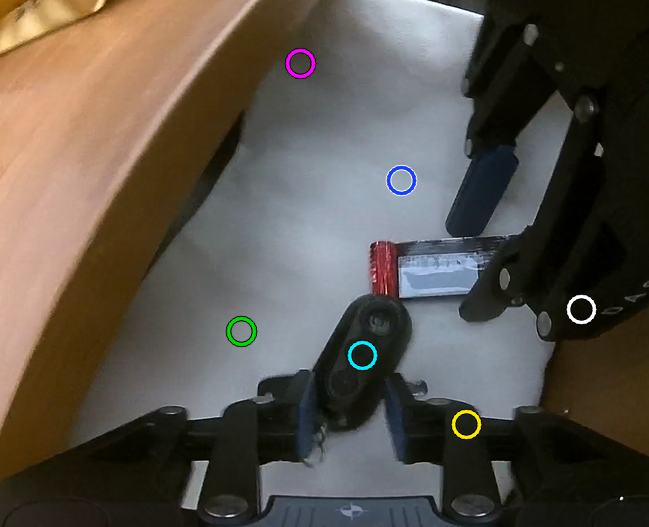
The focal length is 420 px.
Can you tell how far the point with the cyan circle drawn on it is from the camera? It's 15.0 centimetres away.
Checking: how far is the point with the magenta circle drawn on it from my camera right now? Approximately 19.2 centimetres.
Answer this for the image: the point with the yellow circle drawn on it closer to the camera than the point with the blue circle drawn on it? yes
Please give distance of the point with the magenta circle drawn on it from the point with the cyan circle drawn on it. Looks like 14.2 centimetres.
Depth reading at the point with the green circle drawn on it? About 19.4 centimetres.
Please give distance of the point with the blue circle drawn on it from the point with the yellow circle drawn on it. Somewhere around 14.0 centimetres.
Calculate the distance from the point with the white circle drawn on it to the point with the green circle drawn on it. About 14.9 centimetres, straight-line.
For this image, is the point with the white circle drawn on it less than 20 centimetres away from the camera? yes
